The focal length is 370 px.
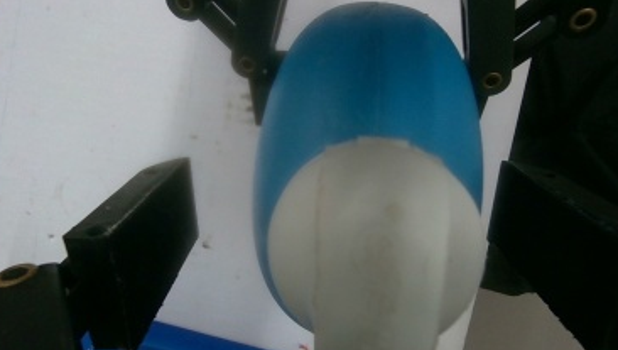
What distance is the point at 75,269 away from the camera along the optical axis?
0.078 metres

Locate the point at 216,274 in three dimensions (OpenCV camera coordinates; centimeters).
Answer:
(-8.8, 9.5, 35.1)

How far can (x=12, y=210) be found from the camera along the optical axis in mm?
357

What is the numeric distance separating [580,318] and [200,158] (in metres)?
0.312

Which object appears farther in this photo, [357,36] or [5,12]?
[5,12]

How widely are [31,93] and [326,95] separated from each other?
1.296ft

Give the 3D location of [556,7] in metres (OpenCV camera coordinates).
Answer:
(0.051, -0.035, 0.075)

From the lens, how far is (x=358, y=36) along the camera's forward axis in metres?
0.080

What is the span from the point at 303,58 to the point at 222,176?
0.907ft

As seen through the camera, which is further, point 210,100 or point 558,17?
point 210,100

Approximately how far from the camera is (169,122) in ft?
1.128

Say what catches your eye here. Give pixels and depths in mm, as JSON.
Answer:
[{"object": "blue shoulder", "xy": [370, 73], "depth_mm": 74}, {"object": "cap", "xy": [374, 251], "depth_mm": 38}]

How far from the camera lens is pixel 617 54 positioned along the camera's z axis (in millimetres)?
426

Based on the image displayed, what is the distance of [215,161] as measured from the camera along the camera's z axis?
0.344 meters

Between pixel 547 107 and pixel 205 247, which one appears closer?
pixel 205 247

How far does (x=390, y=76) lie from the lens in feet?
0.233

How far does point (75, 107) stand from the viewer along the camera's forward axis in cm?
34.7

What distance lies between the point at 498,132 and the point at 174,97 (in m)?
0.301
